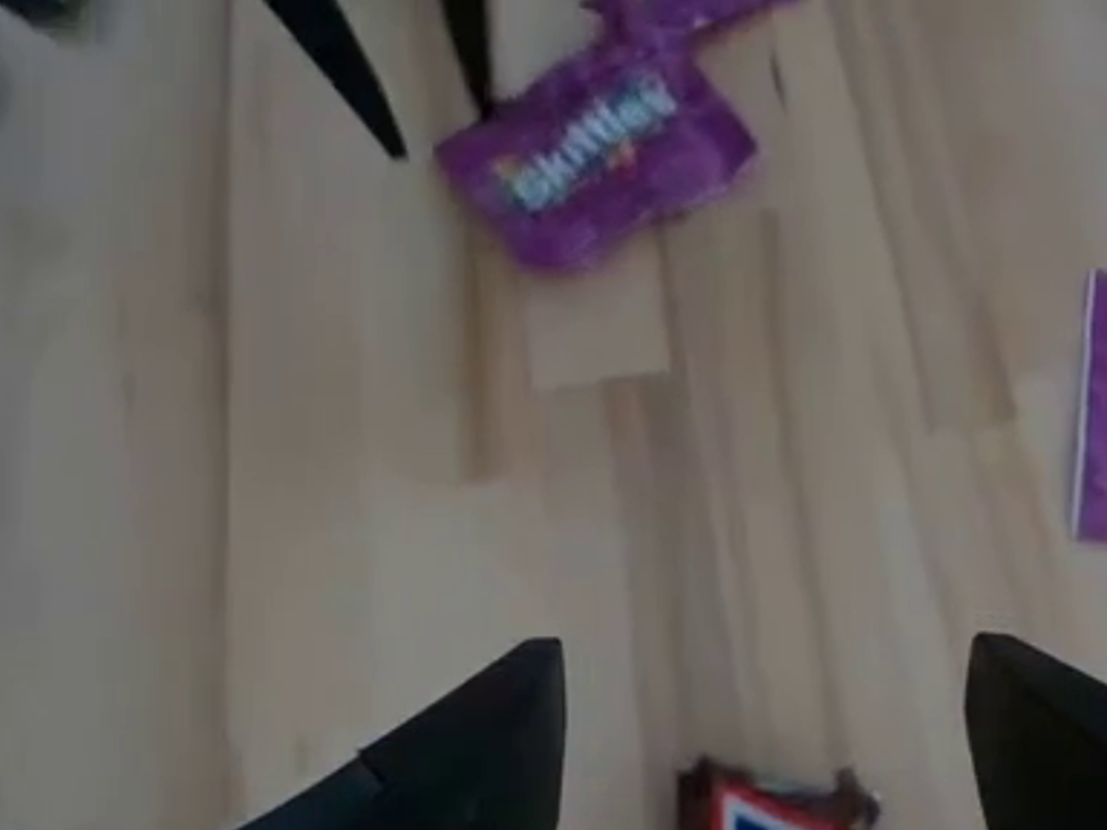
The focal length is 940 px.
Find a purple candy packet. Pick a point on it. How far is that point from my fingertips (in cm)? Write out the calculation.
Where the fingertips would meet: at (748, 675), depth: about 10.9 cm
Purple candy packet: at (621, 145), depth: about 29.3 cm
Ahead = object depth - fingertip depth = 29.3 - 10.9 = 18.4 cm
Right of the fingertips: about -2.2 cm
Down from the fingertips: about -13.4 cm
Total distance = sqrt(ahead^2 + right^2 + down^2) = sqrt(18.4^2 + (-2.2)^2 + (-13.4)^2) = 22.9 cm
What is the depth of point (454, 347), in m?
0.28
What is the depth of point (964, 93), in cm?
30.2
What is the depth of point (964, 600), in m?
0.25
